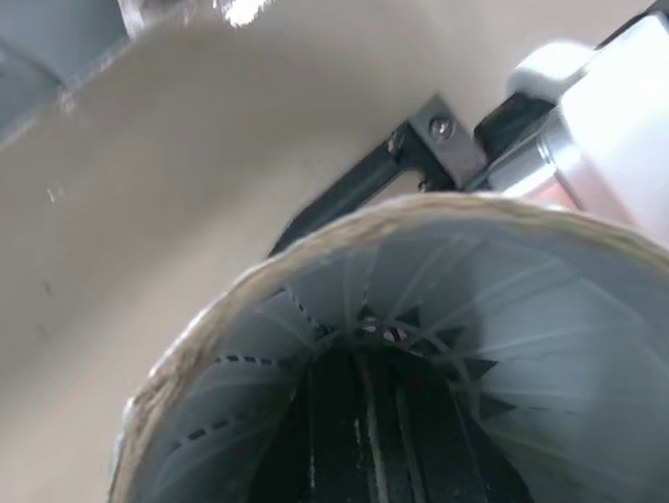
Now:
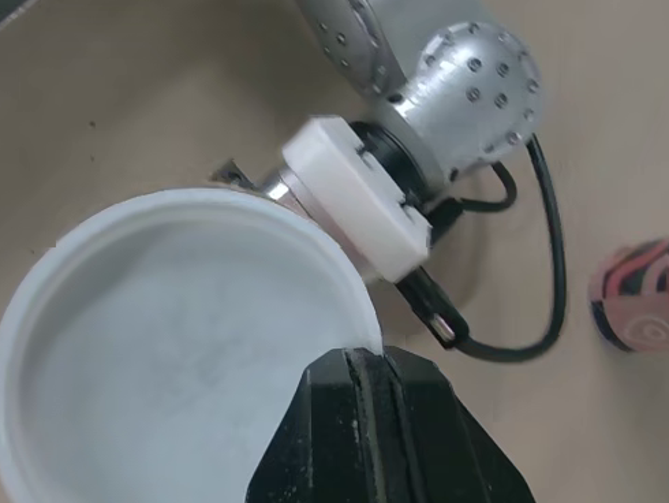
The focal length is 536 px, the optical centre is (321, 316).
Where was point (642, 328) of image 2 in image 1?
out of view
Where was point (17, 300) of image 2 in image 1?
moved
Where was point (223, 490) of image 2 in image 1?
out of view
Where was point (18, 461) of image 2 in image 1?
moved
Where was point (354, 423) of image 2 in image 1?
on the gripper
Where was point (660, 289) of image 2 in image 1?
out of view
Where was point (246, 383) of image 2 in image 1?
out of view
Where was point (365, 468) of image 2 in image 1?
on the gripper
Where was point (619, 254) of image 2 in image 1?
out of view
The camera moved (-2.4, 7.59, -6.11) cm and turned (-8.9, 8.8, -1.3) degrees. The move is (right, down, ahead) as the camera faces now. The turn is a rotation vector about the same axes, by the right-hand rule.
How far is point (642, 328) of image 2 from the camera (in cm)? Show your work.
Match in image 1: out of view, so can't triangulate
Depth by eye ~ 27.7 cm
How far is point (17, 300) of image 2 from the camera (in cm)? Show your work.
Match in image 1: it moved, so can't triangulate
Depth by eye ~ 8.4 cm
